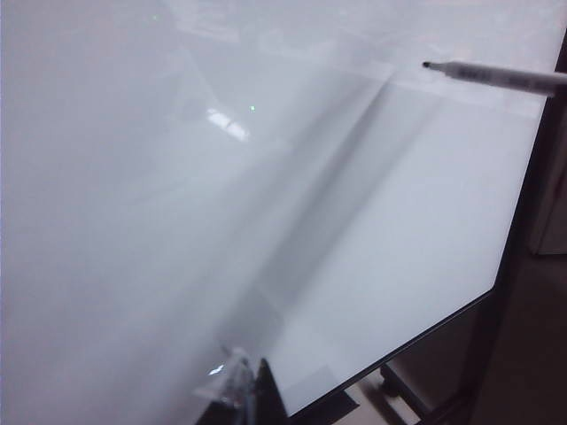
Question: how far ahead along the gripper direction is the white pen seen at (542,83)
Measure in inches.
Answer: 8.2 in

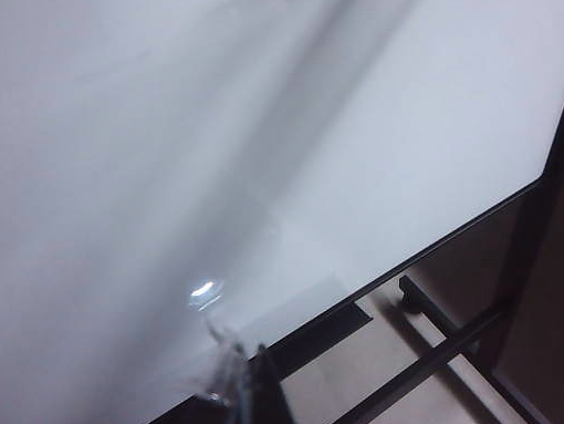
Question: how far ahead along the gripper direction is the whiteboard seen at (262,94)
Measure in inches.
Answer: 10.3 in

